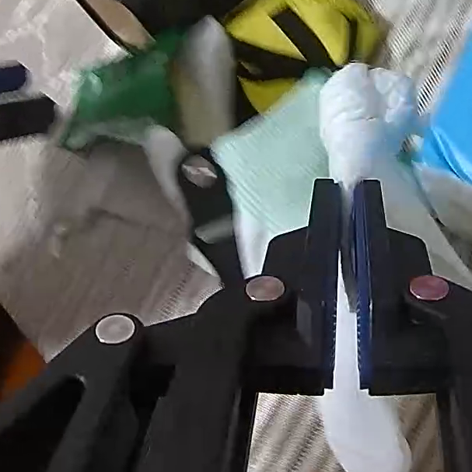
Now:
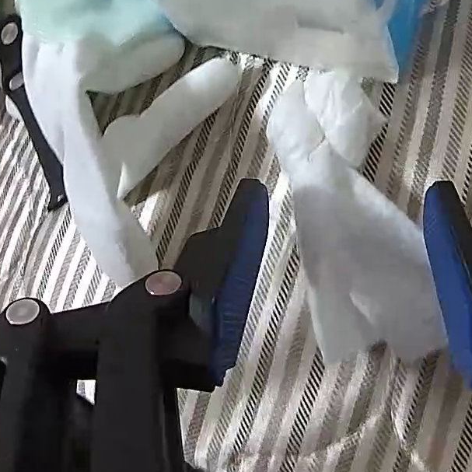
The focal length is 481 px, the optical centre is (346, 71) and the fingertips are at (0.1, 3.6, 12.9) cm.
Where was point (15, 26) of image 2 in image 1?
[211, 170]
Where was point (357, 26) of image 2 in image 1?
out of view
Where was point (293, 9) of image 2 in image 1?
out of view
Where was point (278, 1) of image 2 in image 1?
out of view
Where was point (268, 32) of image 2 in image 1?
out of view
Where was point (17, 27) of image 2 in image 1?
[216, 174]
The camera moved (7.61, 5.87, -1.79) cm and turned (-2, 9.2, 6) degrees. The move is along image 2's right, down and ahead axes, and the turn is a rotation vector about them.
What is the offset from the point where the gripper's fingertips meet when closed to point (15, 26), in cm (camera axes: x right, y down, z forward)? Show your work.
Match in image 1: (211, 170)
Lens distortion: too large to triangulate
Depth ≈ 18.1 cm
Right of the camera ≈ -15.2 cm
Down from the camera ≈ -2.0 cm
From the fingertips = (right, down, depth) - fingertips = (-15.2, -2.0, 18.1) - (0.1, 3.6, 12.9) = (-15.3, -5.6, 5.2) cm
Is that point where the fingertips would close? no
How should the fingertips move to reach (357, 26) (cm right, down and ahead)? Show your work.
Match in image 1: out of view, so can't triangulate
Depth ≈ 13.4 cm
Right of the camera = (x - centre x) · depth / focal length = (357 - 346) · 13.4 / 481 = 0.3 cm
Down from the camera = (y - centre y) · depth / focal length = (26 - 71) · 13.4 / 481 = -1.3 cm
From the fingertips = (right, down, depth) - fingertips = (0.3, -1.3, 13.4) - (0.1, 3.6, 12.9) = (0.2, -4.9, 0.5) cm
Is that point where the fingertips would close? no
